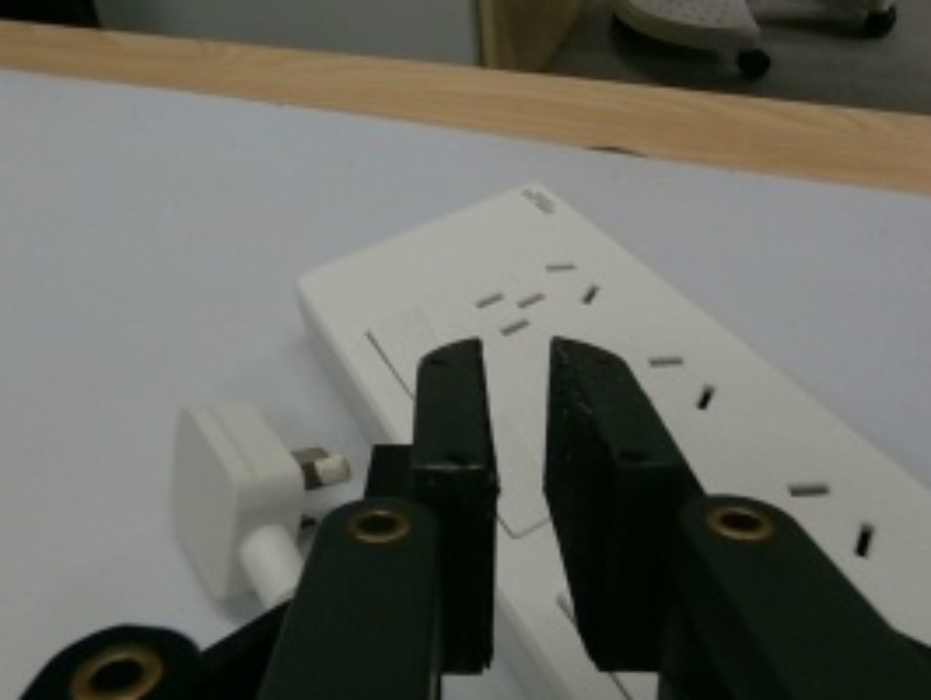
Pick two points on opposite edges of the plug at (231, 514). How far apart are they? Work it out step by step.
Actual size ~ 3.7 cm
Opposite edges: (203, 575), (271, 430)
Apparent size = sqrt((271 - 203)**2 + (575 - 430)**2) = 160 px
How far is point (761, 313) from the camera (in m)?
0.226
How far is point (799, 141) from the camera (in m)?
0.327
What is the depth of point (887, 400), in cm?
19.9
